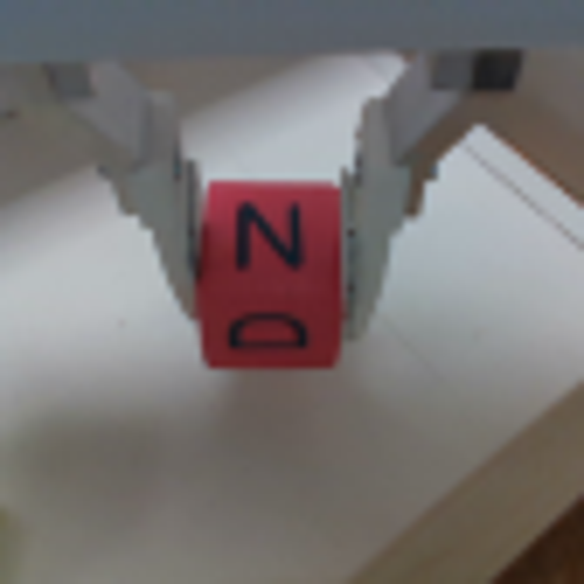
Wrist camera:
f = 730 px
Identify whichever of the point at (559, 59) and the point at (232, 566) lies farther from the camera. the point at (559, 59)
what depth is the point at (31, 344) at approximately 23 centimetres
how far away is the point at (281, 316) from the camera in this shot approximately 21 centimetres
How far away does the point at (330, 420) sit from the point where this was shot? approximately 22 centimetres
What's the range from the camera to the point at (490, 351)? approximately 23 centimetres
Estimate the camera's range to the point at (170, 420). approximately 22 centimetres
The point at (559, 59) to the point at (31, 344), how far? approximately 23 centimetres
